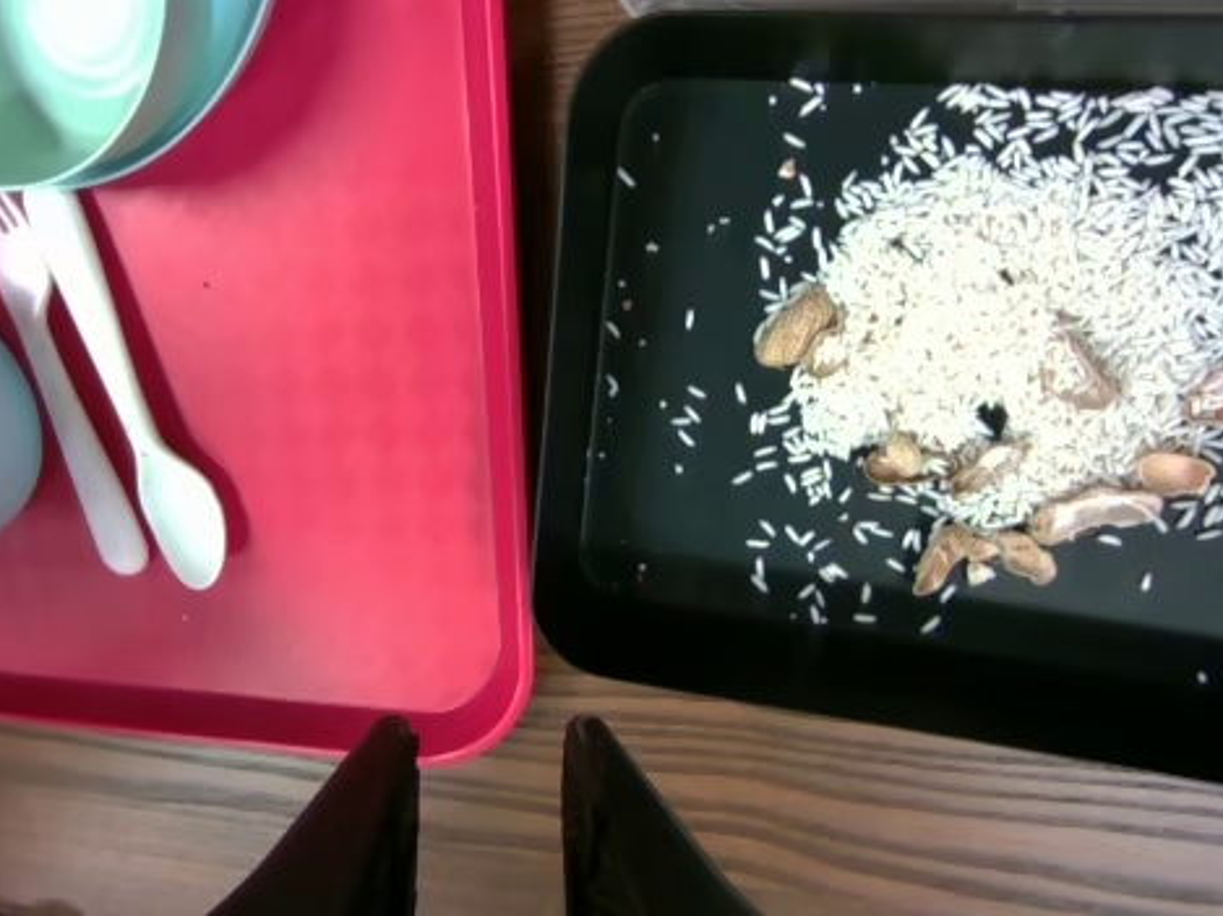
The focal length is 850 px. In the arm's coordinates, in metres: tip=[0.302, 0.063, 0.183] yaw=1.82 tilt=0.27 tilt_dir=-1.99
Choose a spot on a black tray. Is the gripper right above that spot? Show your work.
Black tray: at (1096, 671)
Going straight down, the gripper lands at: (614, 405)
Offset right in the image ≈ 0.151 m
Offset up in the image ≈ -0.076 m
Image right, in the arm's axes = (cos(yaw), sin(yaw)) = (cos(1.82), sin(1.82)) = (-0.247, 0.969)
Image up, in the arm's axes = (-sin(yaw), cos(yaw)) = (-0.969, -0.247)
Move = offset right × image right + offset up × image up = 0.151 × (-0.247, 0.969) + (-0.076) × (-0.969, -0.247) = (0.036, 0.165) m
New position = tip + move = (0.302, 0.063) + (0.036, 0.165) = (0.338, 0.228) m
Length of the move = √(0.036² + 0.165²) = 0.169 m
Lined up (within 0.02 m)? 0.169 ≥ 0.02, so no
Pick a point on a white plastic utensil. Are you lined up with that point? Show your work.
White plastic utensil: at (173, 489)
Going straight down, the gripper lands at: (614, 405)
Offset right in the image ≈ -0.160 m
Offset up in the image ≈ -0.040 m
Image right, in the arm's axes = (cos(yaw), sin(yaw)) = (cos(1.82), sin(1.82)) = (-0.247, 0.969)
Image up, in the arm's axes = (-sin(yaw), cos(yaw)) = (-0.969, -0.247)
Move = offset right × image right + offset up × image up = -0.160 × (-0.247, 0.969) + (-0.040) × (-0.969, -0.247) = (0.078, -0.145) m
New position = tip + move = (0.302, 0.063) + (0.078, -0.145) = (0.380, -0.082) m
Length of the move = √(0.078² + (-0.145)²) = 0.165 m
Lined up (within 0.02 m)? 0.165 ≥ 0.02, so no
